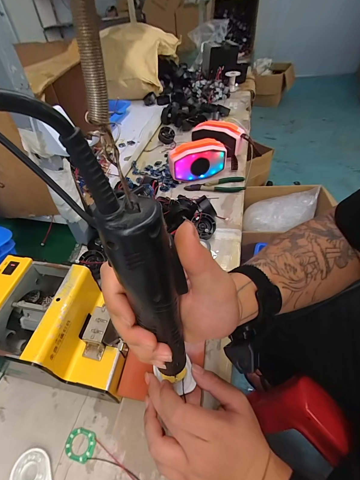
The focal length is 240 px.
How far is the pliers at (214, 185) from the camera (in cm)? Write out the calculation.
Opposite edges: (184, 187), (245, 187)
True span parallel to the image plane ≈ 15.9 cm
Apparent span = 245 − 184 = 61 px
Depth = focal length × true span ÷ apparent span = 240 × 15.9 ÷ 61 = 62.6 cm
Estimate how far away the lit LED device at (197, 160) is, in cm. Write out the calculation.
Opposite edges: (167, 159), (226, 159)
True span parallel to the image plane ≈ 15.6 cm
Apparent span = 226 − 167 = 59 px
Depth = focal length × true span ÷ apparent span = 240 × 15.6 ÷ 59 = 63.5 cm
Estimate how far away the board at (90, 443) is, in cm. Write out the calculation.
Opposite edges: (86, 429), (75, 461)
True span parallel to the image plane ≈ 4.4 cm
Apparent span = √((86 − 75)² + (461 − 429)²) = 34 px
Depth = focal length × true span ÷ apparent span = 240 × 4.4 ÷ 34 = 31.1 cm
